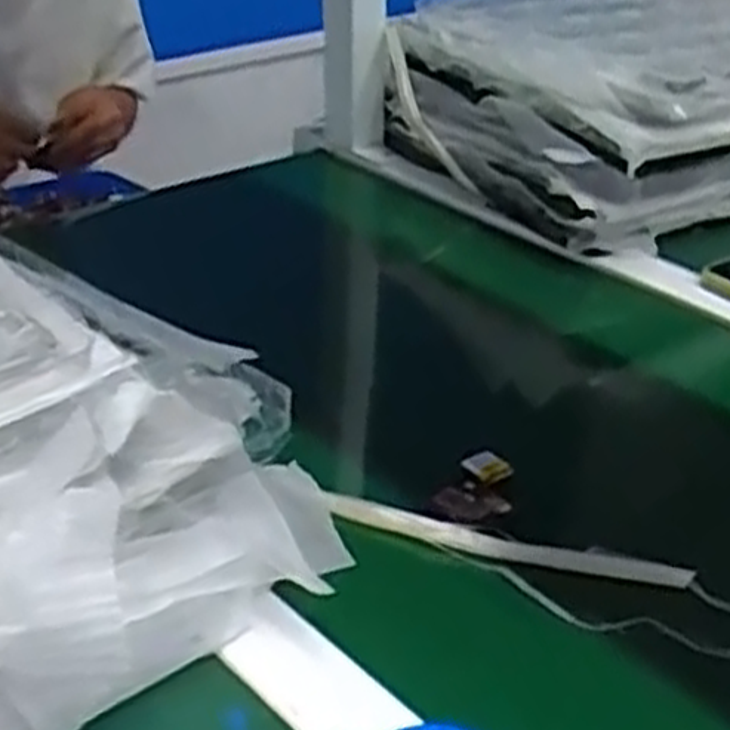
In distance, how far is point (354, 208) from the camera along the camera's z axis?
1.02m

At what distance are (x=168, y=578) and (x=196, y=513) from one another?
0.03 meters

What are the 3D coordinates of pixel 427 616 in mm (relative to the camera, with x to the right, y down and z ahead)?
(31, 126, 570)

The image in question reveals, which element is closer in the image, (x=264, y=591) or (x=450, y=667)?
(x=264, y=591)

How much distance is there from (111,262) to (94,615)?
0.70 m

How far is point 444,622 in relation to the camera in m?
0.57

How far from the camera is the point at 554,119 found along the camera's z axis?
813 millimetres

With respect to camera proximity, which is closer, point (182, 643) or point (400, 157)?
point (182, 643)

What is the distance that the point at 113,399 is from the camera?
44.9 centimetres

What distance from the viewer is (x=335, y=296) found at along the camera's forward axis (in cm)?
110.1

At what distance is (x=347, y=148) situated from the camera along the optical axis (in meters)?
1.01

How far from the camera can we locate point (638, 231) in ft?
2.70

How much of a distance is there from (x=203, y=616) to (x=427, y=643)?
5.59 inches

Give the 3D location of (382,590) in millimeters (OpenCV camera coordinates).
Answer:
(9, 111, 562)

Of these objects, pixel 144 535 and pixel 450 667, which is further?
pixel 450 667

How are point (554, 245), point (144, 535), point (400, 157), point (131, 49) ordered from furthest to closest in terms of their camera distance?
1. point (131, 49)
2. point (400, 157)
3. point (554, 245)
4. point (144, 535)

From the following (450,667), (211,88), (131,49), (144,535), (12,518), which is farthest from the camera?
(211,88)

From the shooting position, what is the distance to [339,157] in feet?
3.29

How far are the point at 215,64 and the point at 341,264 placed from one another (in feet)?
2.27

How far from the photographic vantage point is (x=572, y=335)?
0.85m

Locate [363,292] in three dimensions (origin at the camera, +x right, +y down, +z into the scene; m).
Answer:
(-0.001, -0.068, 1.073)

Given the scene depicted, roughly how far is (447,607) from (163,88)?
1216 mm

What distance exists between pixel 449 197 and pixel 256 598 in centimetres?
51.8
